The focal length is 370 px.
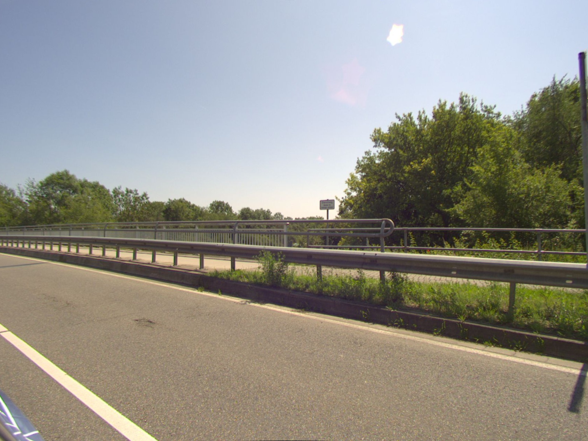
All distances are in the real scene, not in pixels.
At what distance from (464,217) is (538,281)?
1319 cm

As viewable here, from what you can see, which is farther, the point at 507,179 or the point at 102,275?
the point at 507,179

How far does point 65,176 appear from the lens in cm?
4960

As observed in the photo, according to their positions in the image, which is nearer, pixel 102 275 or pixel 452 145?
pixel 102 275

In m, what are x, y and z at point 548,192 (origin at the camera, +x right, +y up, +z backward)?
(9.92, 1.07, -14.37)

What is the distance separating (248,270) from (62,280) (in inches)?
199

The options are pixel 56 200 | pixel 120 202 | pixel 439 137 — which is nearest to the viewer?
pixel 439 137

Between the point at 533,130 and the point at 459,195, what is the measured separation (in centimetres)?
689

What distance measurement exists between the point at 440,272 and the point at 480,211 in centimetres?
1160

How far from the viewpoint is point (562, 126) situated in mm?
19928

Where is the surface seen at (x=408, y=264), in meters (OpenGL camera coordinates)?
(1.80, -0.66, -5.76)

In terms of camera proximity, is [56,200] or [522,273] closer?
[522,273]

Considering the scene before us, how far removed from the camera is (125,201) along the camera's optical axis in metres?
58.2

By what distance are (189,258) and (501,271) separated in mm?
10574

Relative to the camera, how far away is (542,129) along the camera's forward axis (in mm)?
20975

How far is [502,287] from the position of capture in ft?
19.9

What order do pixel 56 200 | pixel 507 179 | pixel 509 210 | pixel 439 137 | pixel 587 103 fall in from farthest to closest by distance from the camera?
1. pixel 56 200
2. pixel 439 137
3. pixel 507 179
4. pixel 509 210
5. pixel 587 103

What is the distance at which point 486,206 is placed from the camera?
52.6 ft

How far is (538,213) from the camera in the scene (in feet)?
48.4

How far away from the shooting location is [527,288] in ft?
17.3

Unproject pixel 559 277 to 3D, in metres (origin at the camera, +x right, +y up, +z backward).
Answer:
(3.23, -0.68, -4.49)

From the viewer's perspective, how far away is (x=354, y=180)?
2325cm

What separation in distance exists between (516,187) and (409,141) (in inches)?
405
